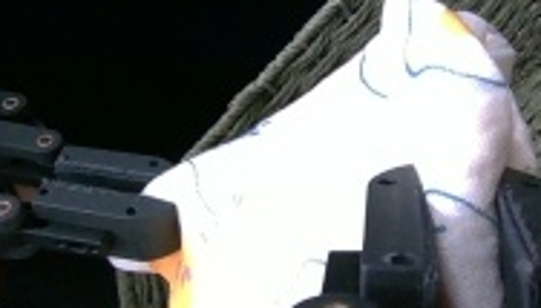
Operator: How far off is the cloth @ (274, 214) from the spot at (450, 266)? Reply in plain English.
Robot: Estimated: 7.6 cm.
Operator: How far off is the spot at (260, 248) from the spot at (266, 272)? Reply in plain English.
Robot: Estimated: 0.9 cm.
Operator: How far off is the spot at (444, 211) from the spot at (254, 240)? Reply in plain English.
Robot: Estimated: 7.4 cm.
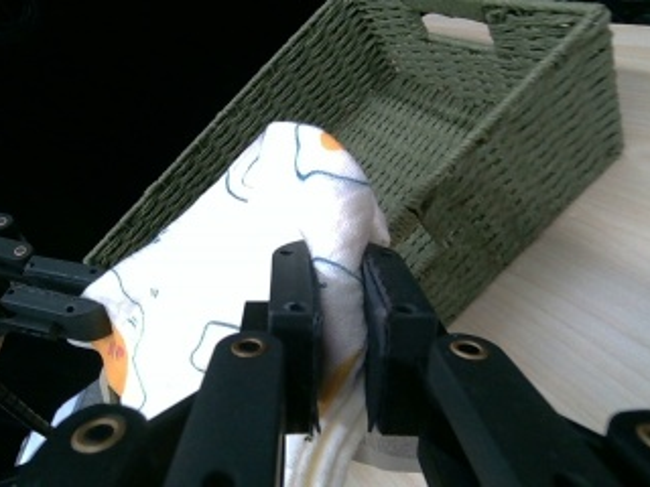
Operator: How far off is the basket @ (508, 112) from the spot at (484, 126)? Reply in plain English.
Robot: Estimated: 1.7 cm.
Operator: How far off is the spot at (45, 262) from the cloth @ (222, 264)? Reply in plain English.
Robot: Estimated: 9.1 cm.
Operator: How far off is the spot at (411, 230) from the spot at (620, 364)? Reply in plain English.
Robot: Estimated: 14.3 cm.
